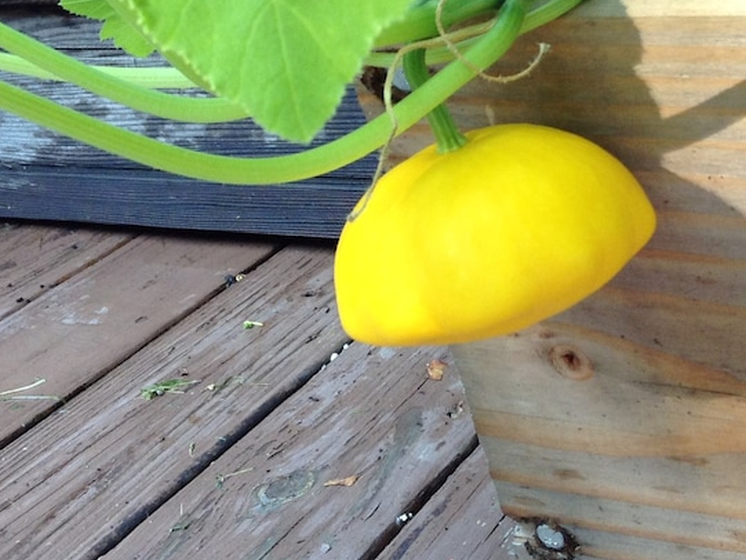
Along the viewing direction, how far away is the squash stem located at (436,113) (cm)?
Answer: Roughly 64.9 centimeters
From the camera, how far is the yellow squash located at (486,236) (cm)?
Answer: Roughly 60.8 centimeters
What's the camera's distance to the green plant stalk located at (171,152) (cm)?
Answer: Roughly 61.3 centimeters
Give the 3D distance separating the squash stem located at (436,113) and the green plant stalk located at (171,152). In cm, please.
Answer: Roughly 9.4 centimeters
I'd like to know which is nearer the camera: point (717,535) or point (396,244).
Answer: Point (396,244)
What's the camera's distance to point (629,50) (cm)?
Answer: Roughly 63.0 centimeters
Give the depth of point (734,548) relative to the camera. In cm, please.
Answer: Roughly 72.5 centimeters
